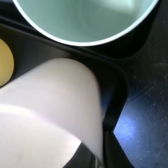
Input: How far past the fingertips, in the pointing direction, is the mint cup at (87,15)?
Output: 0.090 m
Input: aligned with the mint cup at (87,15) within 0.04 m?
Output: no
